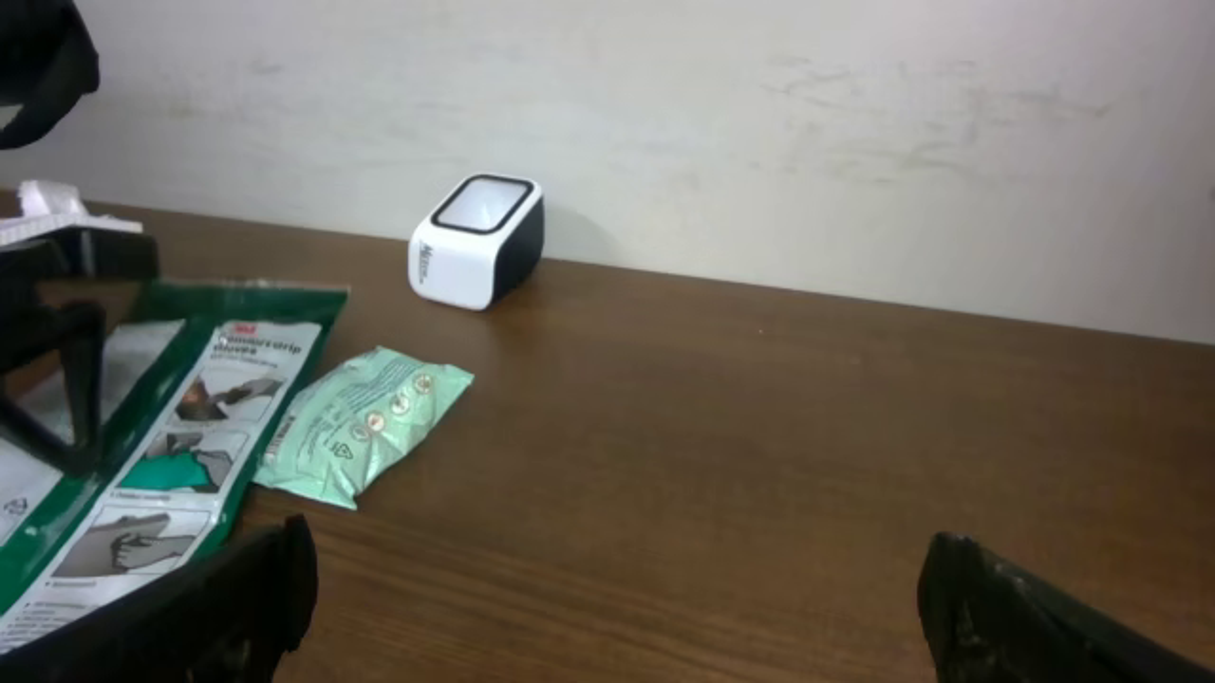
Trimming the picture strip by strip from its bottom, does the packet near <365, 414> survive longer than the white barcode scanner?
No

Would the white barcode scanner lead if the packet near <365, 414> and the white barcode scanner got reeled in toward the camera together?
No

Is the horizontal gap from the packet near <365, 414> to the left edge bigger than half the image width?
No

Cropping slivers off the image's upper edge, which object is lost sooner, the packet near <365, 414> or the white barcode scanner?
The white barcode scanner

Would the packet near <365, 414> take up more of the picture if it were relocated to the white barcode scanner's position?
No

